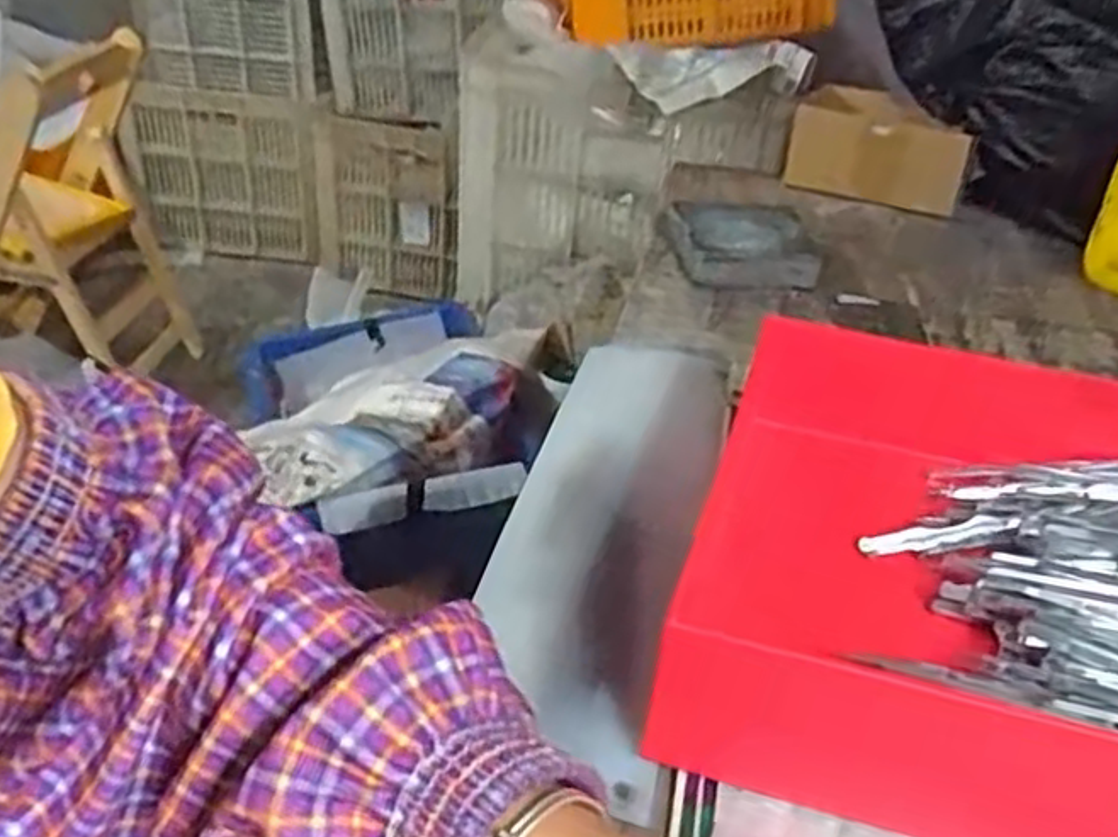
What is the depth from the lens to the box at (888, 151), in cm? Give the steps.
Edge pixels: (789, 131), (967, 166)
Physical size across the view ~ 16.7 cm
Apparent size = sqrt((967 - 789)**2 + (166 - 131)**2) = 181 px
Focal length ~ 1000 px
Depth = focal length * physical size / apparent size = 1000 * 16.7 / 181 = 92.3 cm
